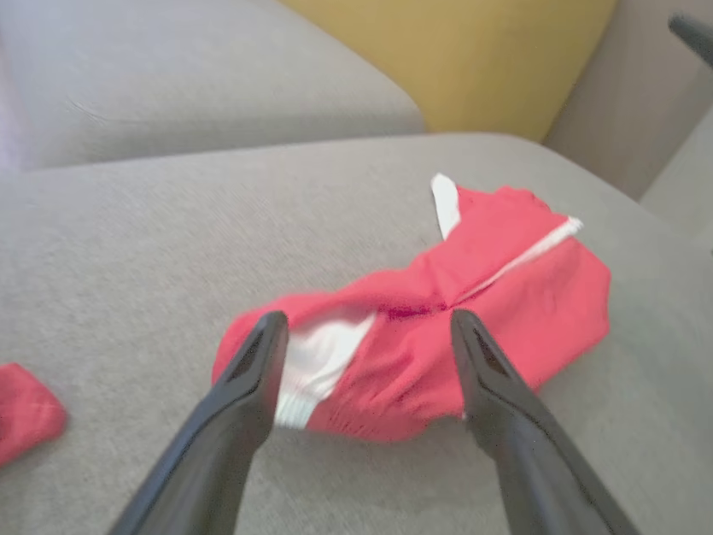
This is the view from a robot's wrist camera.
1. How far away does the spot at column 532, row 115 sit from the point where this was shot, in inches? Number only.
33.5
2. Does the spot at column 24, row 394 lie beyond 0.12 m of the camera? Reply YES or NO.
YES
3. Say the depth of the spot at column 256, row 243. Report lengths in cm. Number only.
28.0
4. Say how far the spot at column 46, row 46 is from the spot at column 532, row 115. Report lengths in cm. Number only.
81.3
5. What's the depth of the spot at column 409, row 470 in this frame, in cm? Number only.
19.2
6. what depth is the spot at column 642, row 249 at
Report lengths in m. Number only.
0.447
